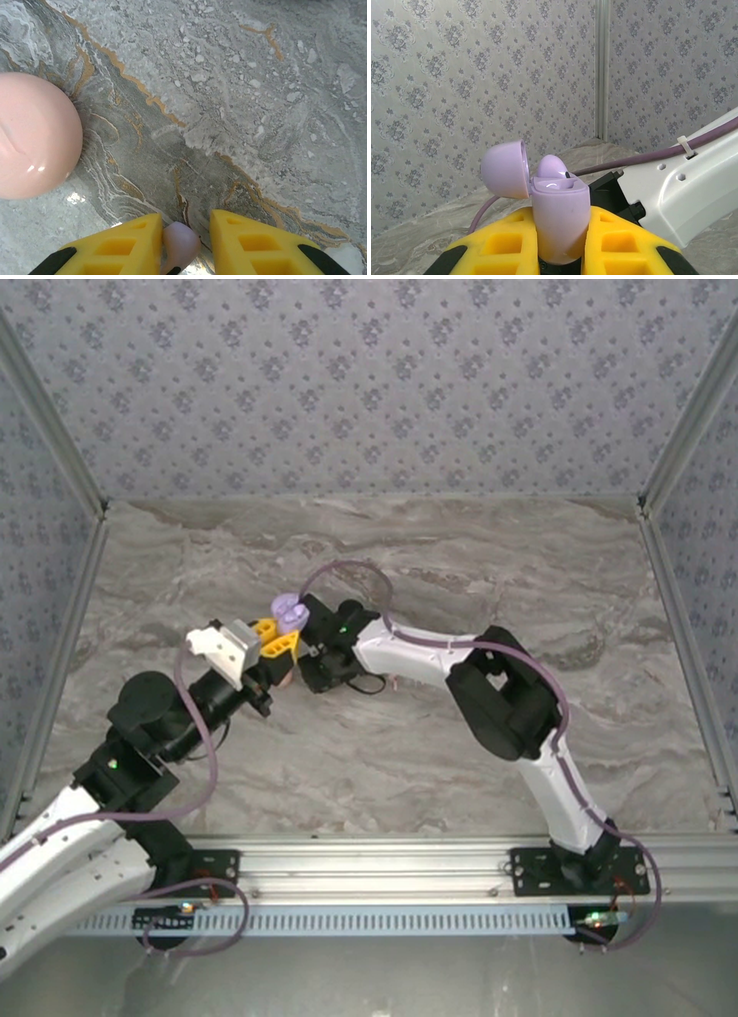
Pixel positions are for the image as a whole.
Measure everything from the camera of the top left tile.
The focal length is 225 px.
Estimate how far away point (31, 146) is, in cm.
8.0
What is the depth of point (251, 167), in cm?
9.2
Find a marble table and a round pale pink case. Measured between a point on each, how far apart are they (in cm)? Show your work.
Marble table: at (258, 103), depth ≈ 9.0 cm
Round pale pink case: at (31, 134), depth ≈ 7.9 cm
Gap across the image ≈ 8.5 cm
Depth gap = 9.0 - 7.9 = 1.1 cm
Straight-line distance = √(gap across the image² + depth gap²) = √(8.5² + 1.1²) = 8.6 cm
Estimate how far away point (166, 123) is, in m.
0.094
